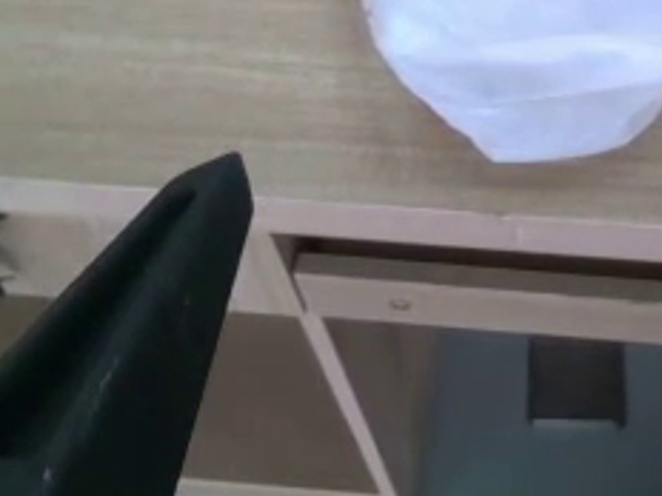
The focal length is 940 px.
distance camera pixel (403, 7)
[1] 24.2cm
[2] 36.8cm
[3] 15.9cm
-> 2
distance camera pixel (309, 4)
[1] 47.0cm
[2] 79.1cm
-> 1
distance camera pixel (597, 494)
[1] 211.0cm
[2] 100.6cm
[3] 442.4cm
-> 2
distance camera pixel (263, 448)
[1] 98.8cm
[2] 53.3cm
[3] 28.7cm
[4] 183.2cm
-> 1
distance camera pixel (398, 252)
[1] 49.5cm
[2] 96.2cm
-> 1
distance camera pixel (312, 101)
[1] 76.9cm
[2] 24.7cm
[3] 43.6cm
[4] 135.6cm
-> 3
